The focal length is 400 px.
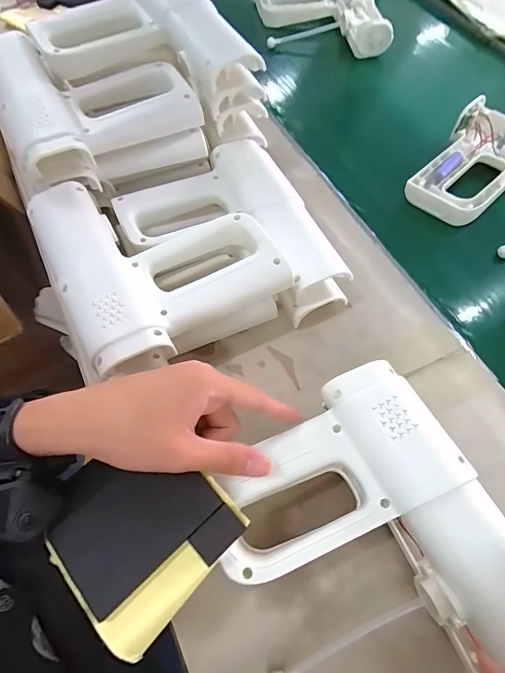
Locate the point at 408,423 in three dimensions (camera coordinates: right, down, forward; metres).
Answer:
(0.110, 0.060, 0.273)

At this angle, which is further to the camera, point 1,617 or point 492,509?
point 1,617

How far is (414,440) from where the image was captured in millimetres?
268

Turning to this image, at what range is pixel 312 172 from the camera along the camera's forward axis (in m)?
0.485

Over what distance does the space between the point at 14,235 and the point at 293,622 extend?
49.8 centimetres

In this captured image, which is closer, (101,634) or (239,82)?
(101,634)

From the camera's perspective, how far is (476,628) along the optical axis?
0.754ft

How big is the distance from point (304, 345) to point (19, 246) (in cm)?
37.1

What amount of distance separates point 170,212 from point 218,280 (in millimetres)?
141

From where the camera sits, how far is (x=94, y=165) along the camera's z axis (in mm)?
397

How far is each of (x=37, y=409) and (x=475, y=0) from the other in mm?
902

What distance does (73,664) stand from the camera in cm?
33.3

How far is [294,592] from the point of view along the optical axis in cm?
30.6

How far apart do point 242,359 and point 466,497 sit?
0.220 m

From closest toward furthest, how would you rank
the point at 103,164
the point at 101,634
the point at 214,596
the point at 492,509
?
the point at 101,634 < the point at 492,509 < the point at 214,596 < the point at 103,164

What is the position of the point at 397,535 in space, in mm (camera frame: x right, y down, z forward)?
(109, 149, 293)

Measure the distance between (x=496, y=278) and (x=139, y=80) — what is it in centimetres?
44.7

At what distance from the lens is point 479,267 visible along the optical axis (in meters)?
0.454

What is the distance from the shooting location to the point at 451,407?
0.353 m

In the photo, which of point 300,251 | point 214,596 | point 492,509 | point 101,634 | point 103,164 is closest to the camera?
point 101,634

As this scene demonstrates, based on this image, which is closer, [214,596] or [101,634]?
[101,634]

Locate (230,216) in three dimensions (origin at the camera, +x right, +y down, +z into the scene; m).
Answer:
(-0.020, -0.110, 0.365)

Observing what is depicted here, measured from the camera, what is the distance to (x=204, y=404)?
254 millimetres
